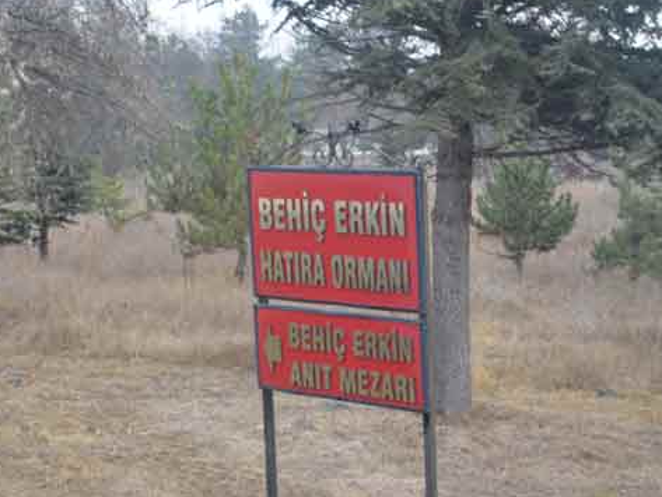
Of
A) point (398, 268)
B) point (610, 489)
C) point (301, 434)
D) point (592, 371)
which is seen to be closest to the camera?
point (398, 268)

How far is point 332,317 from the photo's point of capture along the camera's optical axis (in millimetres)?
5338

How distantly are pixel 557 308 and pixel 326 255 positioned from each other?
11675 millimetres

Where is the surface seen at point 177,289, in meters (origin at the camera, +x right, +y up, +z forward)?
(-2.51, -0.66, 16.23)

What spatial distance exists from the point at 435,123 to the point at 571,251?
55.0ft

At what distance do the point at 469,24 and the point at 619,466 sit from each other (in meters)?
3.93

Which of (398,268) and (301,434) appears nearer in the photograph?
(398,268)

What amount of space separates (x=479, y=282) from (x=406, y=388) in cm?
1348

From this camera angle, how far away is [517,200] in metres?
19.3

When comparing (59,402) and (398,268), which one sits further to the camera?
(59,402)

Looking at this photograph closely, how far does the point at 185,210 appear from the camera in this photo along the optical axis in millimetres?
18479

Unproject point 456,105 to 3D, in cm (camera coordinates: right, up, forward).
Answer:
(95, 108, 759)

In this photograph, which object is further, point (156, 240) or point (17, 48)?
point (156, 240)

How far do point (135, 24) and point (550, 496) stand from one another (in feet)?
19.3

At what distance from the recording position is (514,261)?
20685 millimetres

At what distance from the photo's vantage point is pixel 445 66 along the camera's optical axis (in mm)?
7637

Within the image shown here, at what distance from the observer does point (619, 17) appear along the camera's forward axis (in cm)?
826

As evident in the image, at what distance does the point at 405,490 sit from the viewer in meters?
7.42

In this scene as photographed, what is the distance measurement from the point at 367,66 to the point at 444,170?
4.02 ft

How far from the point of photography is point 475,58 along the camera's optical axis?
7518mm

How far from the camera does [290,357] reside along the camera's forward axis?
554 centimetres

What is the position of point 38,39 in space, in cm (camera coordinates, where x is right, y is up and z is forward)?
(-275, 196, 928)

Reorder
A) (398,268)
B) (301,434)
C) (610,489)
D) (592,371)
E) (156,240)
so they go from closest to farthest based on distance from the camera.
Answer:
1. (398,268)
2. (610,489)
3. (301,434)
4. (592,371)
5. (156,240)
